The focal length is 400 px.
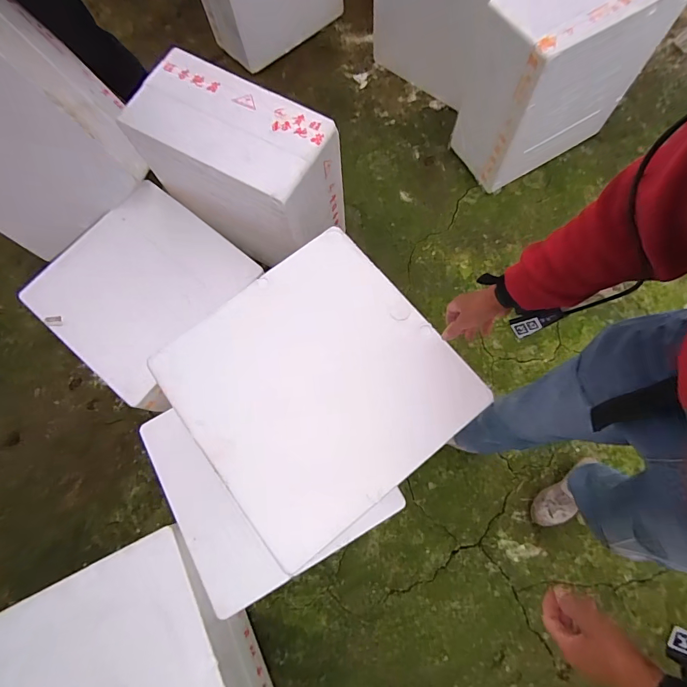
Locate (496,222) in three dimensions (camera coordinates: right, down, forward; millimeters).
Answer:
(525, -416, 1363)

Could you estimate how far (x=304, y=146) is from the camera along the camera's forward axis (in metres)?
0.88

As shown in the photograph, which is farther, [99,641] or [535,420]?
[99,641]

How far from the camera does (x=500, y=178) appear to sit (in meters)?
1.30

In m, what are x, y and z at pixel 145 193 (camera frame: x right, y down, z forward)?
(-0.571, -0.434, 1.147)

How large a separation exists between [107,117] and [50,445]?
1.01m

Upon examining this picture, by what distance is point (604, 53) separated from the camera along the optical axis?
1009 millimetres

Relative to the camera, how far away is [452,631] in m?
1.04

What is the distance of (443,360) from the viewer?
736 mm

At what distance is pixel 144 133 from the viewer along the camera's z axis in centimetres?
92.6

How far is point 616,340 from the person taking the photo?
0.51 meters

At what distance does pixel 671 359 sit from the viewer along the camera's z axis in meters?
0.43

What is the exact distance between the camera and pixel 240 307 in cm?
78.0

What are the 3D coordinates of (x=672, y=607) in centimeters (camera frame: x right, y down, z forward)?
(84.8, 68.0, 102.4)

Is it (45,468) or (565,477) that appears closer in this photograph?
(565,477)

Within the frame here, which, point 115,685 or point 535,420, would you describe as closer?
point 535,420

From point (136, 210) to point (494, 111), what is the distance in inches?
43.99

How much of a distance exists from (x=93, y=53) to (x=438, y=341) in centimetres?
122.7

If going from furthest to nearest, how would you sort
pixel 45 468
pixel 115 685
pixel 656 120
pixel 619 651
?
pixel 656 120
pixel 45 468
pixel 115 685
pixel 619 651

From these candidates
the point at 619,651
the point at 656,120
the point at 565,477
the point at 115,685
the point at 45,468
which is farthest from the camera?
the point at 656,120

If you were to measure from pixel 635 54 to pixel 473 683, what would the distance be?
1709 millimetres

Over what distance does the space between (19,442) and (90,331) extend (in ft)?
1.81

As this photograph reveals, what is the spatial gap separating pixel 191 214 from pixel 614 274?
1.08m
